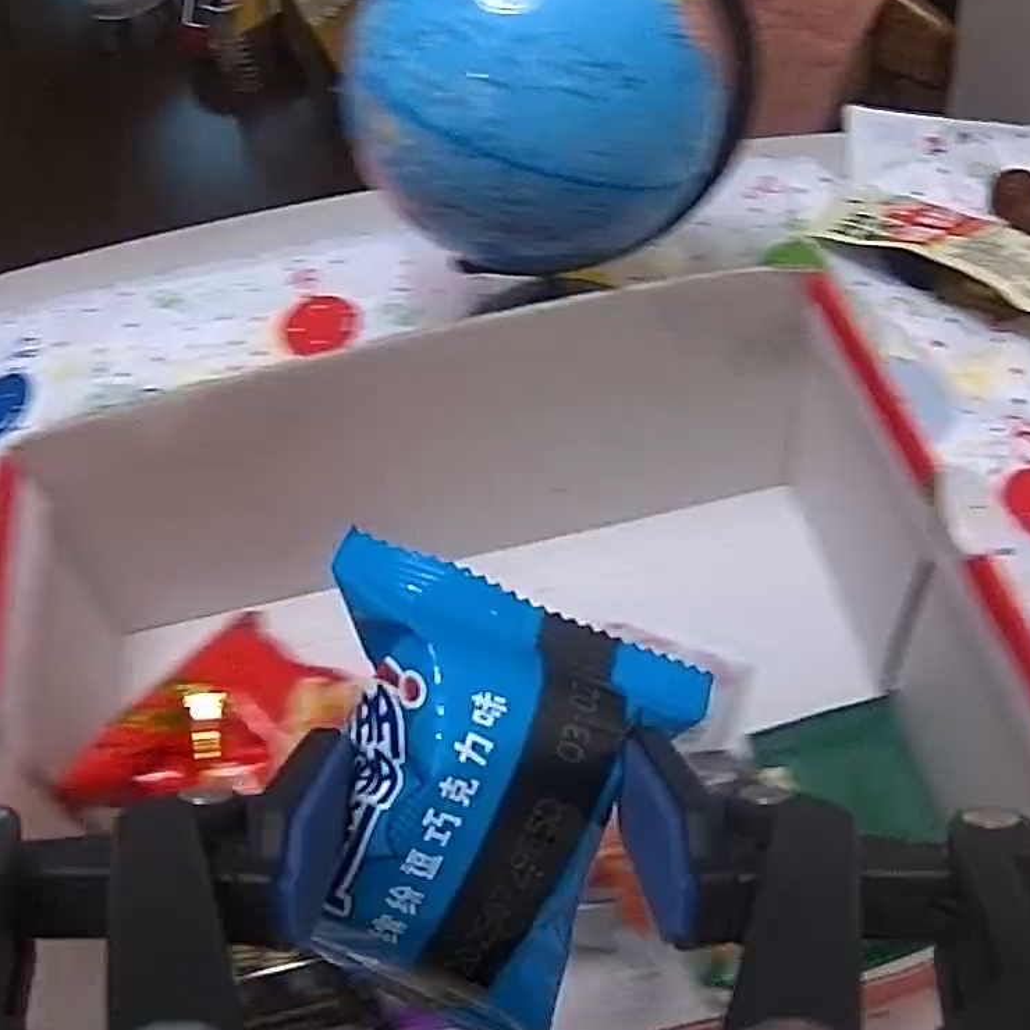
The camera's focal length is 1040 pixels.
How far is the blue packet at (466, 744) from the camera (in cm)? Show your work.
True span ≈ 5.3 cm
Endpoints: (366, 933), (540, 606)
Span in the image = √((540 - 366)² + (933 - 606)²) = 370 px
Distance from the camera = focal length · true span / span in the image = 1040 · 5.3 / 370 = 14.9 cm
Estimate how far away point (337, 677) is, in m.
0.322
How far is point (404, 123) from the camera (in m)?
0.327
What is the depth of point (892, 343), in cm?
45.1
